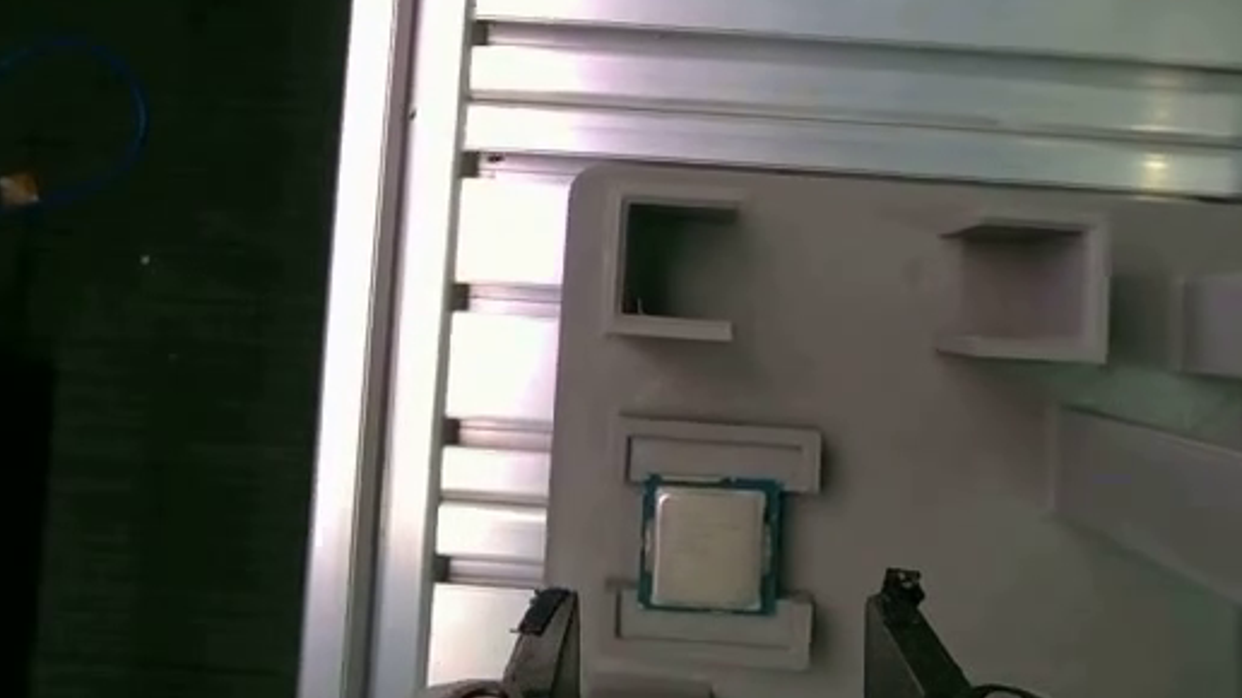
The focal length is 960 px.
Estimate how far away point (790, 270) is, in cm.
27.8
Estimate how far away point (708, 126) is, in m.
0.288
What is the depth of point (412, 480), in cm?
28.3
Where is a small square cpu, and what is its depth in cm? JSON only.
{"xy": [708, 528], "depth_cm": 26.0}
